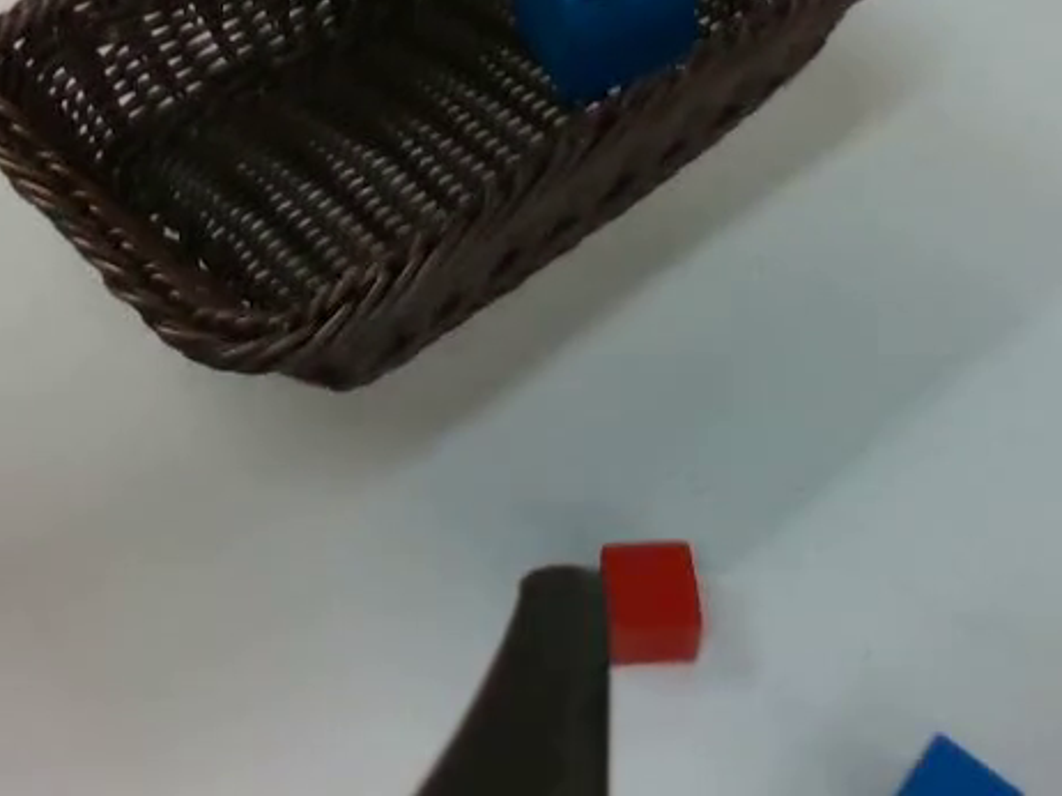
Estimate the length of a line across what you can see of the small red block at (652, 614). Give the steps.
Real span: about 3.8 cm
Endpoints: (649, 544), (655, 663)
Span in pixels = sqrt((655 - 649)^2 + (663 - 544)^2) = 119 px
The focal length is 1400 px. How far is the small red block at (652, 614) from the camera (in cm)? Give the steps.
Depth = focal length * real span / span in pixels = 1400 * 3.8 / 119 = 44.7 cm
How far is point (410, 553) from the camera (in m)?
0.467
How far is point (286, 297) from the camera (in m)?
0.523
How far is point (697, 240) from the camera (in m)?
0.548
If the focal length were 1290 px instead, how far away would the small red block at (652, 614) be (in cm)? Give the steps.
Depth = focal length * real span / span in pixels = 1290 * 3.8 / 119 = 41.2 cm
